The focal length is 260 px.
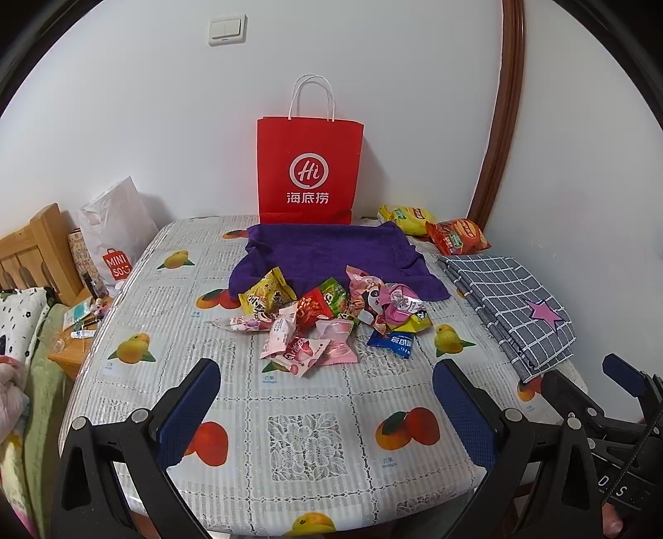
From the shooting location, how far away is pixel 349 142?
481 millimetres

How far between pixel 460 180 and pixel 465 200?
0.084m

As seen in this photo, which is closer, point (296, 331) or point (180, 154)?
point (296, 331)

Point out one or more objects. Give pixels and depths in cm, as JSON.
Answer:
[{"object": "purple towel", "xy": [331, 253], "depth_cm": 52.7}, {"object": "white shopping bag", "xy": [112, 232], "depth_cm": 45.5}, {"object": "table", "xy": [315, 439], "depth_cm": 23.7}, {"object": "red paper bag", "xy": [309, 165], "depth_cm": 50.2}]

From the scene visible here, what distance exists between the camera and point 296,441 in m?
0.234

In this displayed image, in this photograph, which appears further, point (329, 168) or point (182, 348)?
point (329, 168)

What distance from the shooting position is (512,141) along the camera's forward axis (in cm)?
53.4

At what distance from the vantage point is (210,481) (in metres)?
0.180

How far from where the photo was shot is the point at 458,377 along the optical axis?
87 millimetres

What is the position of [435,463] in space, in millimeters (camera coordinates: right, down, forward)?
(120, 195, 215)

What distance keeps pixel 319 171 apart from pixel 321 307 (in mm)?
323

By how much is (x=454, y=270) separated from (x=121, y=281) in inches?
33.56

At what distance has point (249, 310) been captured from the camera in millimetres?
368

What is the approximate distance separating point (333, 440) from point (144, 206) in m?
0.692

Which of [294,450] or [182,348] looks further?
[182,348]

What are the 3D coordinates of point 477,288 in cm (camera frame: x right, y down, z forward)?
(29.1, 0.1, 43.4)

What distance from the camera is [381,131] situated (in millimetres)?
569

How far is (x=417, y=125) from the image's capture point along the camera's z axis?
562 millimetres
